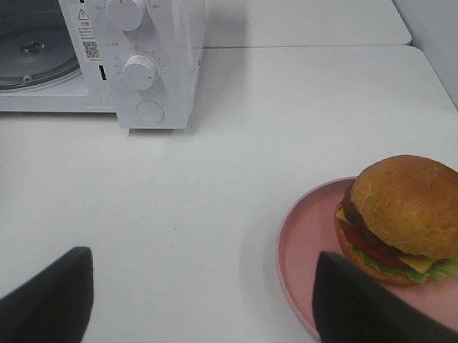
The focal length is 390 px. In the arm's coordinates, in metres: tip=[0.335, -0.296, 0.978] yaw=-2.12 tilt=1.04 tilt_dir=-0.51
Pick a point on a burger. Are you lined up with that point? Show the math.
Burger: at (398, 220)
Going straight down, the gripper lands: below the image
Error right in the image ≈ 0.148 m
Error up in the image ≈ 0.118 m
Image right, in the arm's axes = (cos(yaw), sin(yaw)) = (cos(-2.12), sin(-2.12)) = (-0.522, -0.853)
Image up, in the arm's axes = (-sin(yaw), cos(yaw)) = (0.853, -0.522)
Move = error right * image right + error up * image up = 0.148 * (-0.522, -0.853) + 0.118 * (0.853, -0.522) = (0.023, -0.188) m
Target = tip + move = (0.335, -0.296) + (0.023, -0.188) = (0.358, -0.484) m
Distance to move = sqrt(0.023^2 + (-0.188)^2) = 0.189 m
Lined up (within 0.02 m)? 0.189 >= 0.02, so no
